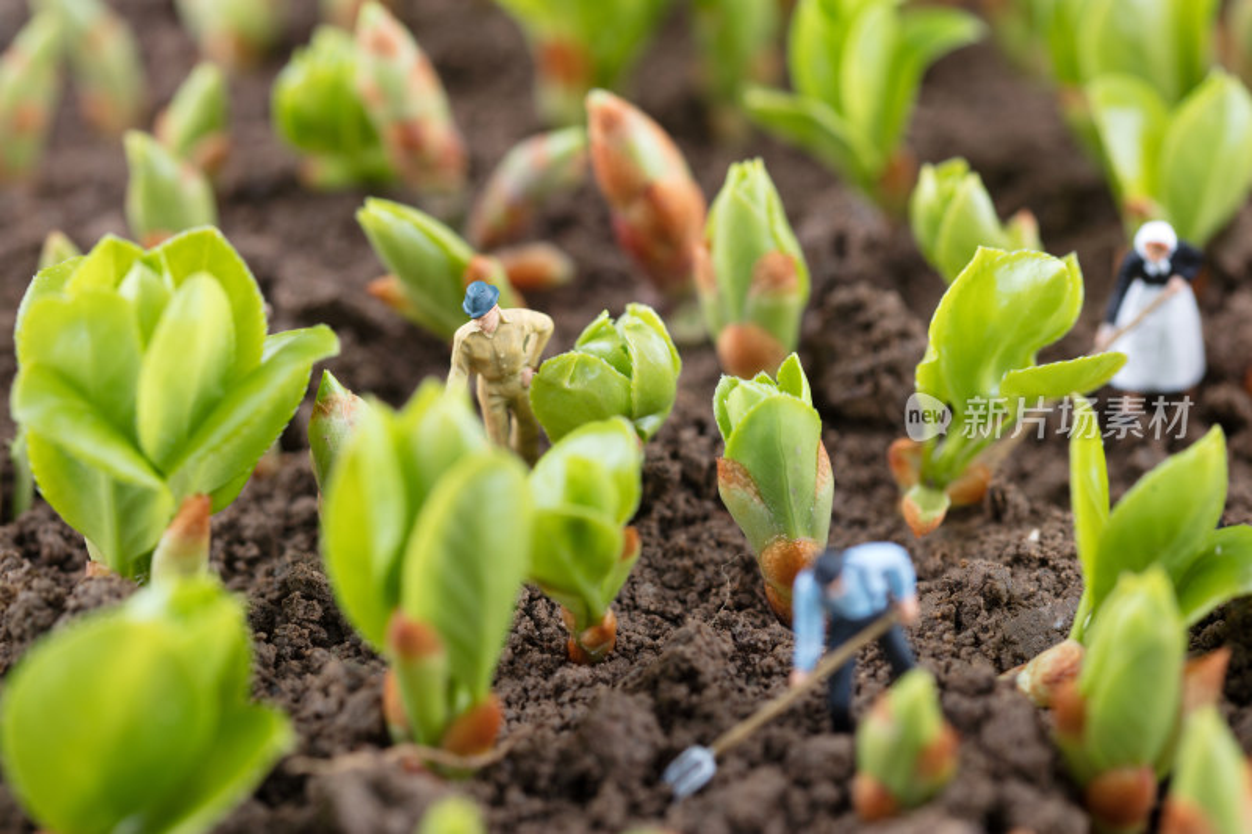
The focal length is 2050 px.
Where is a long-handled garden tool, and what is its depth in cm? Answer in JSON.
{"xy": [706, 756], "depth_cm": 16.5}
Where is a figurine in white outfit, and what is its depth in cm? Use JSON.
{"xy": [1165, 324], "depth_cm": 21.2}
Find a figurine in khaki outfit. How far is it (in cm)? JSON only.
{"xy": [501, 365], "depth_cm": 19.0}
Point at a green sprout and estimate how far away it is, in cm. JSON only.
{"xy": [431, 559], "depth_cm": 15.0}
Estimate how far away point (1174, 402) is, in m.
0.220
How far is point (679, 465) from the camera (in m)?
0.207
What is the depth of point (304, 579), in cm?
19.1
